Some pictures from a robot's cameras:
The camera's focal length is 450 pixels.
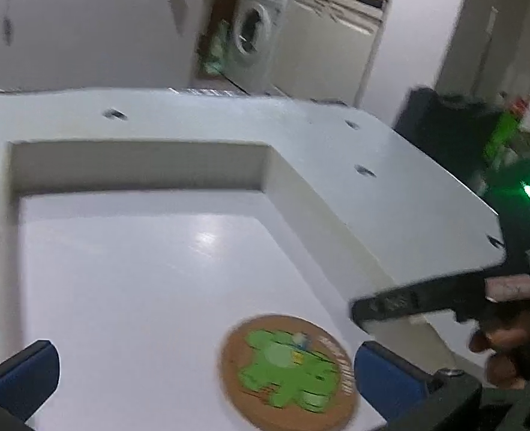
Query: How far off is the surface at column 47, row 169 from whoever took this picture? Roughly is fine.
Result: ~0.37 m
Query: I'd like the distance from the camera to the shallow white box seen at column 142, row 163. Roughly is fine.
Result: ~0.42 m
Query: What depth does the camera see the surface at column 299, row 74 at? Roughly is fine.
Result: ~2.62 m
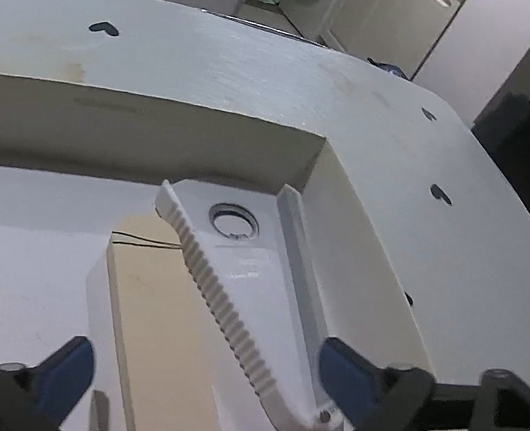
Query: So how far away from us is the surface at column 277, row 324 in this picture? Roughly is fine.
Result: ~0.22 m
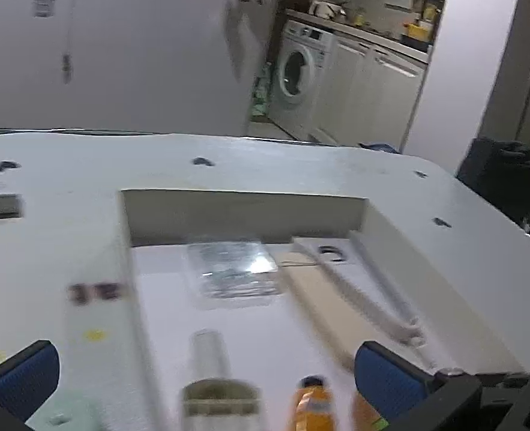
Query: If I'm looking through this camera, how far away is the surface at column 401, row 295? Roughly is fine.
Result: ~0.42 m
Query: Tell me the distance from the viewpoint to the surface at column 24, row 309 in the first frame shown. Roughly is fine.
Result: ~0.26 m
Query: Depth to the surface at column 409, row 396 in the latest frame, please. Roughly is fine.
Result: ~0.11 m
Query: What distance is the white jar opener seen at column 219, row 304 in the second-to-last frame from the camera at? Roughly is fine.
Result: ~0.20 m
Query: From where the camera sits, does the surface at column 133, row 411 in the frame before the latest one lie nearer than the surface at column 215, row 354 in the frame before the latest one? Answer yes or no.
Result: Yes
